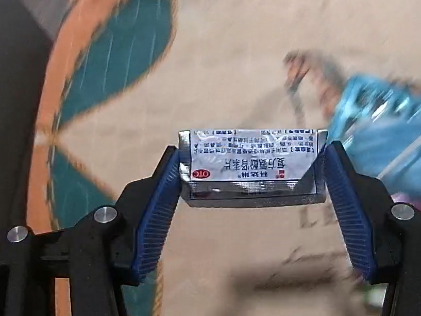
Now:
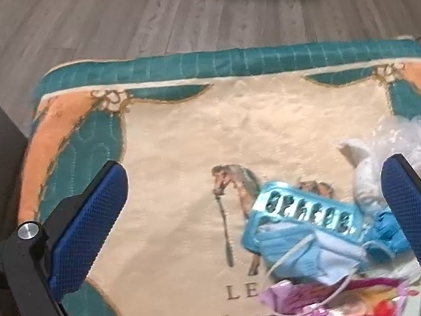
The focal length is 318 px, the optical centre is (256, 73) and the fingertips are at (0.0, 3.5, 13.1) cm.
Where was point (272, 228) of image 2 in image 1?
[370, 126]
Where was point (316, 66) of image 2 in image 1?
out of view
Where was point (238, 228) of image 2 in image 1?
[317, 131]
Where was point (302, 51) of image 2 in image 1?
out of view
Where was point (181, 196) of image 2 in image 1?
[246, 89]
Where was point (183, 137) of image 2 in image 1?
[248, 19]
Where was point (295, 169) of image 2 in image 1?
[386, 62]
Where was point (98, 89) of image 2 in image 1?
out of view
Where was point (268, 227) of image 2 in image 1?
[363, 126]
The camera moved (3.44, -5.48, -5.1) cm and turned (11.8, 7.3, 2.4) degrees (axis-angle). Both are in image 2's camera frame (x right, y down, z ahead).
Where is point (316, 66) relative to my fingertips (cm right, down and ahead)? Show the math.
In image 1: out of view, so can't triangulate
Depth ≈ 36.9 cm
Right of the camera = (x − centre x) × depth / focal length = (316 − 256) × 36.9 / 318 = 7.0 cm
Down from the camera = (y − centre y) × depth / focal length = (66 − 73) × 36.9 / 318 = -0.8 cm
Offset = (right, down, depth) − fingertips = (7.0, -0.8, 36.9) − (0.0, 3.5, 13.1) = (7.0, -4.3, 23.8) cm
Between the fingers? no
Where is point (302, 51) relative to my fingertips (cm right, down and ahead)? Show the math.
In image 1: out of view, so can't triangulate
Depth ≈ 37.9 cm
Right of the camera = (x − centre x) × depth / focal length = (302 − 256) × 37.9 / 318 = 5.5 cm
Down from the camera = (y − centre y) × depth / focal length = (51 − 73) × 37.9 / 318 = -2.6 cm
Offset = (right, down, depth) − fingertips = (5.5, -2.6, 37.9) − (0.0, 3.5, 13.1) = (5.5, -6.1, 24.8) cm
Between the fingers? no
